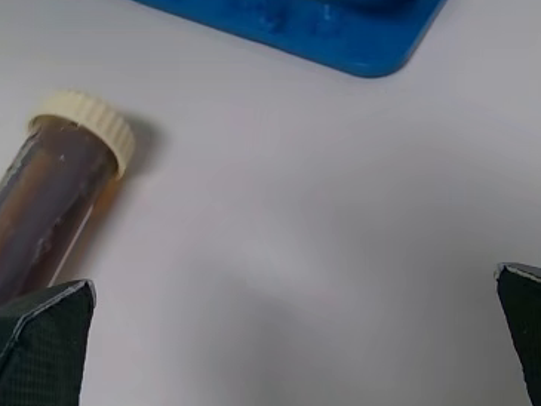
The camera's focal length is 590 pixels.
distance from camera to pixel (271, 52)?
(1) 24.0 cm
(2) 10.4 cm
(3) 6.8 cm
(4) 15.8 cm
(1) 24.0 cm
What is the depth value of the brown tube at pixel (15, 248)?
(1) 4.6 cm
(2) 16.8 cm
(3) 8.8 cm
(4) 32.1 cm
(2) 16.8 cm
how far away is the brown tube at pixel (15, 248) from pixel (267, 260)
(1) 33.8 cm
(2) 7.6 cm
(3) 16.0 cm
(2) 7.6 cm
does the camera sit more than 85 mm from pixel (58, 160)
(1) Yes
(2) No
(1) Yes
